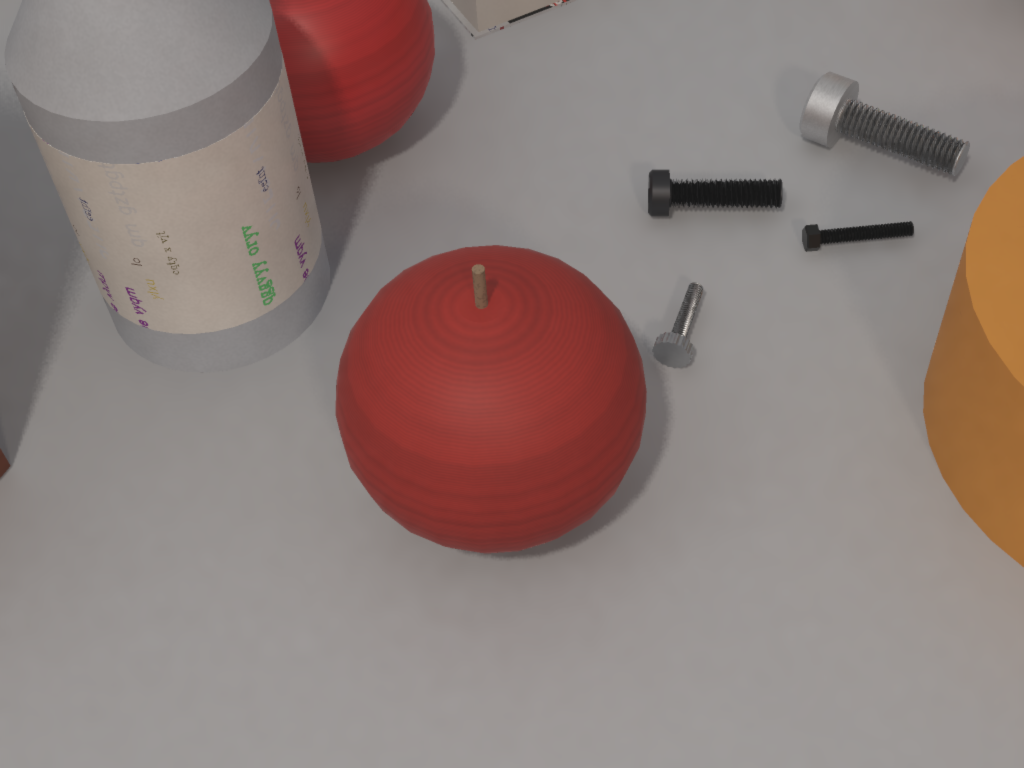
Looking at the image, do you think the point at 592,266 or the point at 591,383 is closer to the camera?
the point at 591,383

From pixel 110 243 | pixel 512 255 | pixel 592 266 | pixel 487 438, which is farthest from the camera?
pixel 592 266

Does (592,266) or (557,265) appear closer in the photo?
(557,265)

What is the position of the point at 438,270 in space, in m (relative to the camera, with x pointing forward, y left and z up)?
(0.281, 0.015, 0.023)

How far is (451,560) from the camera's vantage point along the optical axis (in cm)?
30.7

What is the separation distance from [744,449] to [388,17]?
14.2cm

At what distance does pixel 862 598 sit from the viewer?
11.65 inches

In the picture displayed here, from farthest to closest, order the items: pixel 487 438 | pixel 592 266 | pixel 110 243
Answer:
pixel 592 266 > pixel 110 243 > pixel 487 438

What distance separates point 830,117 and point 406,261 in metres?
0.12

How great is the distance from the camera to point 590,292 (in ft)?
0.93

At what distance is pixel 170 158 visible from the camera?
289mm

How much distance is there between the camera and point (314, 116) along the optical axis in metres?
0.35

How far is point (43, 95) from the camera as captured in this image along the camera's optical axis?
0.28 m

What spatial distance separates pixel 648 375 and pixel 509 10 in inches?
5.68

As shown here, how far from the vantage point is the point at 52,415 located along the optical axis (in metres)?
0.34

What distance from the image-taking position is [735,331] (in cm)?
34.4

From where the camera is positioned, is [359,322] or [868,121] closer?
[359,322]

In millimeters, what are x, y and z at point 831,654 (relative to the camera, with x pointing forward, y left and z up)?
(288, -67, -57)

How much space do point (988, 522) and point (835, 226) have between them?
9.8cm

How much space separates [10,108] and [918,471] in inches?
11.04

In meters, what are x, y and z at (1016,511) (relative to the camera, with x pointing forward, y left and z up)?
(0.290, -0.106, -0.027)

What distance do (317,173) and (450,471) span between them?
148mm

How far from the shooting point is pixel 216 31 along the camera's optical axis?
28.3 centimetres
